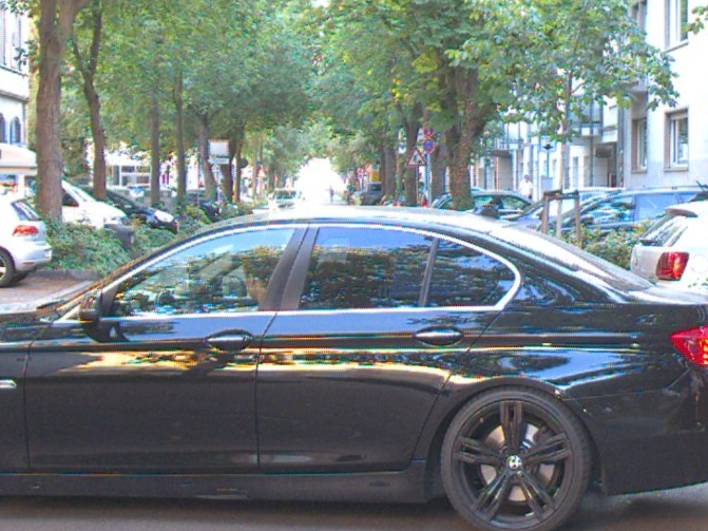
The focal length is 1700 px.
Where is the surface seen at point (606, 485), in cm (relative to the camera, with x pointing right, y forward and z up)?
(127, 854, -106)

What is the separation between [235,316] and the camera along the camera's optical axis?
964cm

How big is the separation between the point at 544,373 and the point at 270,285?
5.04 feet

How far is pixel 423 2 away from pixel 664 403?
95.7 feet

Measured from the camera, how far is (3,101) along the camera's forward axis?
59.0m

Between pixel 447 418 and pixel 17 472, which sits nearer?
pixel 447 418

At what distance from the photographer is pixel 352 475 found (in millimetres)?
7892

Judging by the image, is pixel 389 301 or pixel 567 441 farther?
pixel 389 301

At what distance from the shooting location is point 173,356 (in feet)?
26.4

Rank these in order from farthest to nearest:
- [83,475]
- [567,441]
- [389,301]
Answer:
[389,301] → [83,475] → [567,441]

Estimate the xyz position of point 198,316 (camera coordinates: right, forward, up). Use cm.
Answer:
(-71, 804, -22)

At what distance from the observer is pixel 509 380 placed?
24.9 feet

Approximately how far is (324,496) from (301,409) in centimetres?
39

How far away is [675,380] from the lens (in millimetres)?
7543

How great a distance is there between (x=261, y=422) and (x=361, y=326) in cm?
65

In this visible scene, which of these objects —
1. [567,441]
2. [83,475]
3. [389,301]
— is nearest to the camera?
[567,441]

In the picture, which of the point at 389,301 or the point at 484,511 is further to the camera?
the point at 389,301

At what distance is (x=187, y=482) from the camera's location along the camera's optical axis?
7.96m

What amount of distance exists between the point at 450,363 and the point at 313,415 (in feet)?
2.22

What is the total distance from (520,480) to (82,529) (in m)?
2.00

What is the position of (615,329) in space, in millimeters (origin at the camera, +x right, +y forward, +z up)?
(1176, 7606, -278)

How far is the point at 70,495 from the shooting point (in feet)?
26.9

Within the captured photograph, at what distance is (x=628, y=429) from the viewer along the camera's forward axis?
756cm
